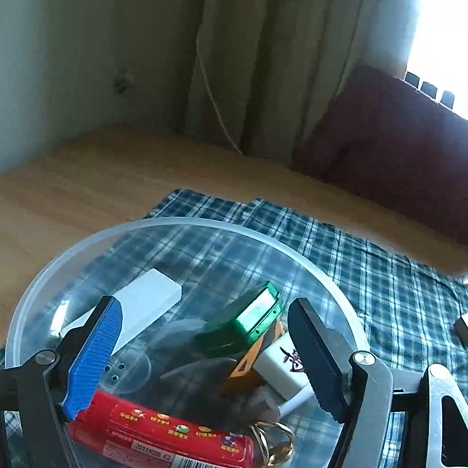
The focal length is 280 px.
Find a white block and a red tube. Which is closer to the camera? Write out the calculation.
White block: at (152, 298), depth ≈ 19.7 cm
Red tube: at (166, 443), depth ≈ 10.3 cm
Compare the depths: 10.3 < 19.7
Closer: red tube
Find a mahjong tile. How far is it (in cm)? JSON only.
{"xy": [282, 369], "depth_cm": 12.4}
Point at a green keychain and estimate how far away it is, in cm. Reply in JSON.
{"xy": [239, 321], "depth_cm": 15.1}
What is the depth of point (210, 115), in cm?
67.1
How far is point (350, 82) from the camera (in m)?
0.490
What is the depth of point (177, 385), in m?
0.158
